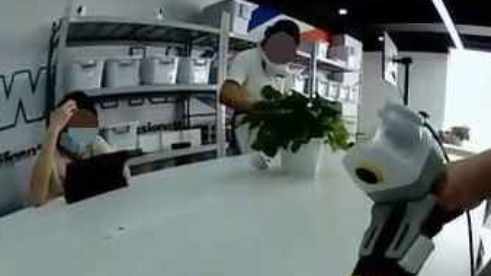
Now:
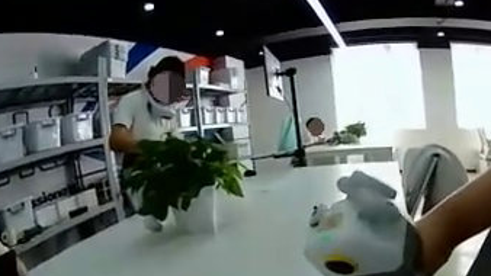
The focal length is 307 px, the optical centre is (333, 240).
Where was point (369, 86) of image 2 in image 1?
[480, 92]
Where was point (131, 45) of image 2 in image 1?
[255, 7]
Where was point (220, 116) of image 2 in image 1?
[332, 90]
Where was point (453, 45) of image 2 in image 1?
out of view
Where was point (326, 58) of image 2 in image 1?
[442, 57]
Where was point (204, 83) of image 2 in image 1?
[321, 56]
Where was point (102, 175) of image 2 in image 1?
[210, 118]
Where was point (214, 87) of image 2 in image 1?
[331, 62]
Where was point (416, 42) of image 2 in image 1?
out of view
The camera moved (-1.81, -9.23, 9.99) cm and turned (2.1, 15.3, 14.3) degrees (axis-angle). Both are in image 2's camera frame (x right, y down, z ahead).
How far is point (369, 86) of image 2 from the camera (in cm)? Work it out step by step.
Same point in image 1: (480, 92)
Lens distortion: too large to triangulate
Depth ≈ 521.1 cm
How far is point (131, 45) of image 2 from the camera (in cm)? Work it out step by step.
Same point in image 1: (255, 7)
Lens distortion: too large to triangulate
Depth ≈ 253.3 cm
